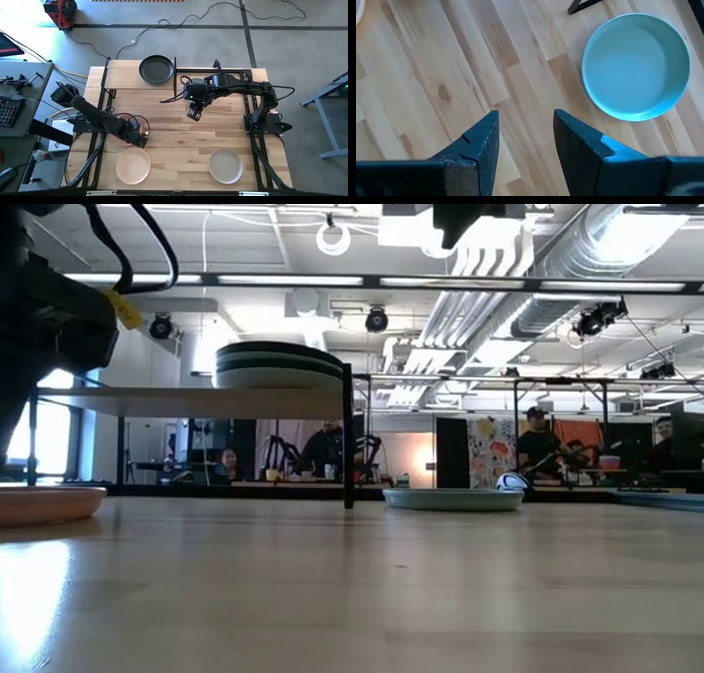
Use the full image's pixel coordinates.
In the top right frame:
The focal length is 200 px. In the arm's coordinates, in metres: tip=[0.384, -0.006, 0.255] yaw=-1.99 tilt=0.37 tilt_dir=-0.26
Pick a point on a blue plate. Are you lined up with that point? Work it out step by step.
Blue plate: pixel (635, 67)
Where the gripper would land: (523, 95)
Offset right in the image ≈ 0.204 m
Offset up in the image ≈ 0.051 m
Image right, in the arm's axes = (cos(yaw), sin(yaw)) = (cos(-1.99), sin(-1.99)) = (-0.407, -0.913)
Image up, in the arm's axes = (-sin(yaw), cos(yaw)) = (0.913, -0.407)
Move = offset right * image right + offset up * image up = 0.204 * (-0.407, -0.913) + 0.051 * (0.913, -0.407) = (-0.036, -0.207) m
Target = tip + move = (0.384, -0.006) + (-0.036, -0.207) = (0.348, -0.213) m
Length of the move = sqrt((-0.036)^2 + (-0.207)^2) = 0.210 m
Lined up (within 0.02 m)? 0.210 >= 0.02, so no
